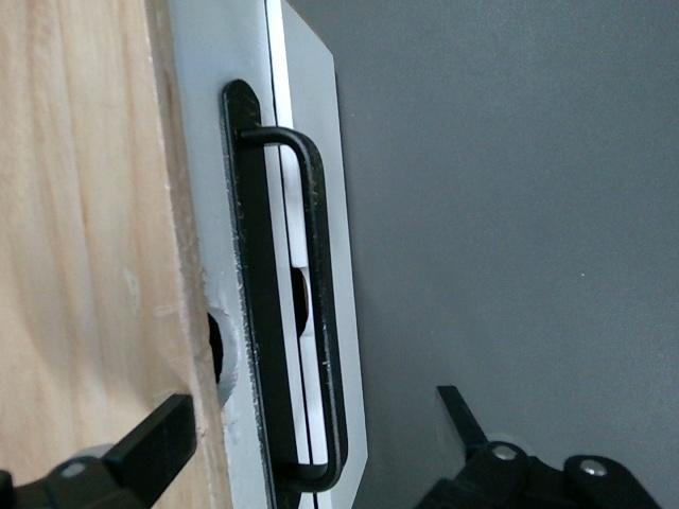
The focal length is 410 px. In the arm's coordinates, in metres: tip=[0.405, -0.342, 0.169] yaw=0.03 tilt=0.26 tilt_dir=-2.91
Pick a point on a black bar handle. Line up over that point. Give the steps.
Black bar handle: at (302, 477)
Spot straight below the gripper: (328, 395)
Error right in the image ≈ -0.015 m
Error up in the image ≈ -0.047 m
Image right, in the arm's axes = (cos(yaw), sin(yaw)) = (cos(0.03), sin(0.03)) = (1.000, 0.030)
Image up, in the arm's axes = (-sin(yaw), cos(yaw)) = (-0.030, 1.000)
Move = error right × image right + error up × image up = -0.015 × (1.000, 0.030) + (-0.047) × (-0.030, 1.000) = (-0.014, -0.047) m
Goal = tip + move = (0.405, -0.342) + (-0.014, -0.047) = (0.391, -0.389) m
Distance to move = √((-0.014)² + (-0.047)²) = 0.049 m
Lined up before the move (within 0.02 m)? 0.049 ≥ 0.02, so no
